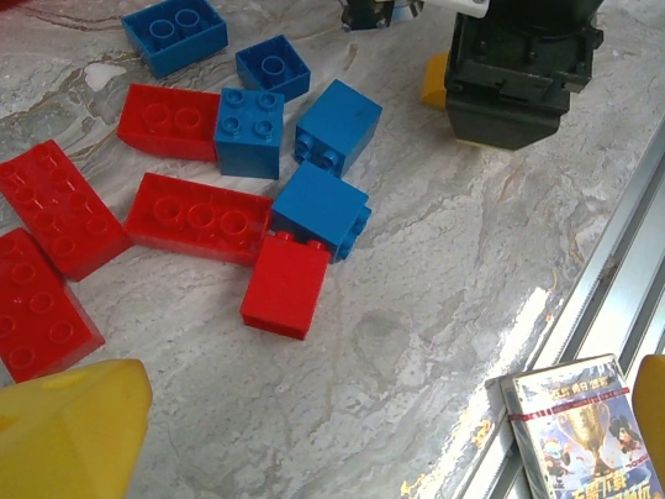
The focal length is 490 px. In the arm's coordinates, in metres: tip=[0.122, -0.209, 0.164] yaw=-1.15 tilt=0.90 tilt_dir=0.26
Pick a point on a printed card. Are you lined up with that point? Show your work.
Printed card: at (574, 431)
Going straight down, the gripper lands at: (327, 411)
Error right in the image ≈ 0.118 m
Error up in the image ≈ -0.009 m
Image right, in the arm's axes = (cos(yaw), sin(yaw)) = (cos(-1.15), sin(-1.15)) = (0.408, -0.913)
Image up, in the arm's axes = (-sin(yaw), cos(yaw)) = (0.913, 0.408)
Move = error right × image right + error up × image up = 0.118 × (0.408, -0.913) + (-0.009) × (0.913, 0.408) = (0.040, -0.111) m
New position = tip + move = (0.122, -0.209) + (0.040, -0.111) = (0.162, -0.320) m
Distance to move = √(0.040² + (-0.111)²) = 0.118 m
Lined up (within 0.02 m)? 0.118 ≥ 0.02, so no
